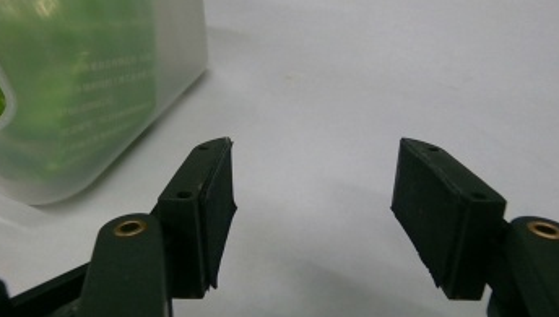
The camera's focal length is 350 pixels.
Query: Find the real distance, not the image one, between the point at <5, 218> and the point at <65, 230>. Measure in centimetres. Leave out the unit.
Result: 2.9
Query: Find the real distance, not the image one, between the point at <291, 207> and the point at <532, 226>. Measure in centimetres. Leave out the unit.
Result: 9.0
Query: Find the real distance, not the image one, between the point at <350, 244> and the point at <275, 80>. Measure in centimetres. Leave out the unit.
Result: 11.4
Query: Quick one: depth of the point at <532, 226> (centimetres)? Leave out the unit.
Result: 6.7
